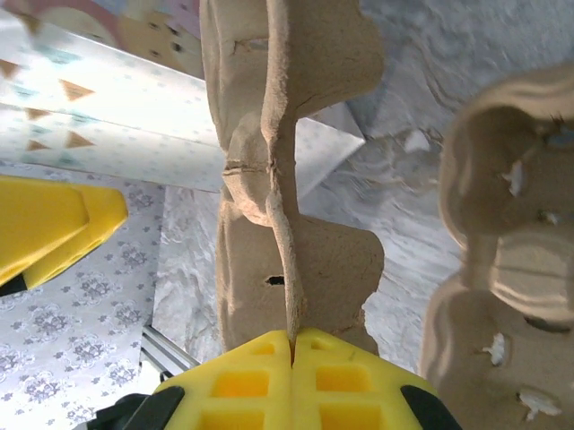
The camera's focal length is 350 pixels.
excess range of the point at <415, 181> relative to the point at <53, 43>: 11.2 cm
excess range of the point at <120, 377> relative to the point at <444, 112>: 41.3 cm
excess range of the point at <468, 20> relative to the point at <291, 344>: 17.9 cm
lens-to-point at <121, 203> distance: 17.4 cm
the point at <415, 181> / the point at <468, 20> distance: 12.6 cm
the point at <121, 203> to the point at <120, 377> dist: 65.2 cm
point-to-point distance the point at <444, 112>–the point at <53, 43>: 25.6 cm
